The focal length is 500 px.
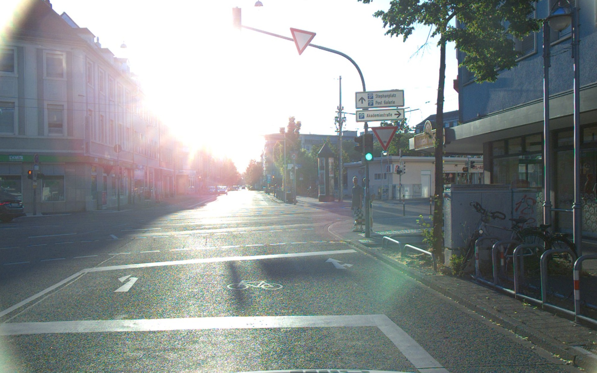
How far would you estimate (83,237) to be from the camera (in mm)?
16092

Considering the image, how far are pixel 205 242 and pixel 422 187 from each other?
39.3 meters

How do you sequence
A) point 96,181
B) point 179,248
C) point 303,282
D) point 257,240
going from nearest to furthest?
point 303,282 < point 179,248 < point 257,240 < point 96,181

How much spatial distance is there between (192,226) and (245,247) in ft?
24.3

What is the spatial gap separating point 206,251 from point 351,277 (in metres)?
4.75

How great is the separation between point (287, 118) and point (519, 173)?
34.0 meters

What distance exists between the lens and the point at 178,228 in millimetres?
19169

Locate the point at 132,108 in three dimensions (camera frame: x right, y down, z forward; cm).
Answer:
(-1696, -708, 4995)

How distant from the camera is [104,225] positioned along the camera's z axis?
20975 millimetres

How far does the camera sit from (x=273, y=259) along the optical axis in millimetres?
10826

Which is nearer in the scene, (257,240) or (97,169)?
(257,240)

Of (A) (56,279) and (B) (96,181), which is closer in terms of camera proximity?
(A) (56,279)

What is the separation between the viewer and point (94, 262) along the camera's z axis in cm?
1048

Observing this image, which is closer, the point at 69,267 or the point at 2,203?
the point at 69,267

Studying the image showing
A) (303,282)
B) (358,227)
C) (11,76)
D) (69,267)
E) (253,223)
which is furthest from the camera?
(11,76)

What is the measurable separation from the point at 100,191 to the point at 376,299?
115 ft

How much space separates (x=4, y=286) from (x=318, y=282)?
5.07 m

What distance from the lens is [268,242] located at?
14.3 metres

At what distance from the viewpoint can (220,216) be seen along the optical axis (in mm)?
25445

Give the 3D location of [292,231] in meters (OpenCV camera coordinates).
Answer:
(-0.41, 1.64, 17.96)

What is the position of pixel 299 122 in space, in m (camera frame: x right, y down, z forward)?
(-0.40, -6.22, 53.20)

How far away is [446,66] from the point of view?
10.5 meters

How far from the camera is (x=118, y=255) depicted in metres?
11.5
